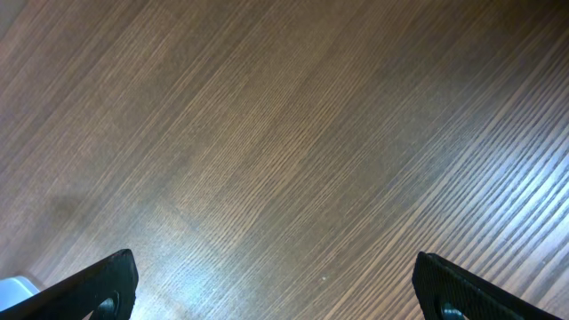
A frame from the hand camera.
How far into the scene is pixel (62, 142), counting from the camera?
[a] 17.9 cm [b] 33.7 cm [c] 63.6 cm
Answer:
[b] 33.7 cm
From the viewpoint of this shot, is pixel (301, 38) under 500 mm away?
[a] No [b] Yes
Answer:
[b] Yes
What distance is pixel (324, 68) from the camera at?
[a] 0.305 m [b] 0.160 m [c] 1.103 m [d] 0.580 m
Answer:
[a] 0.305 m
